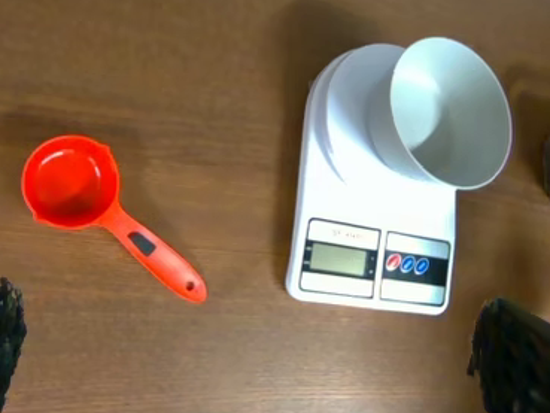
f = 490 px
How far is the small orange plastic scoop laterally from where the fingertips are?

left by 12.3 cm

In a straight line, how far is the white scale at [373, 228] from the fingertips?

31.3 cm

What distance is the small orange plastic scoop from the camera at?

31.9 cm

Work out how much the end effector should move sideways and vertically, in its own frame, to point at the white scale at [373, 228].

right by 9.4 cm, down by 15.8 cm

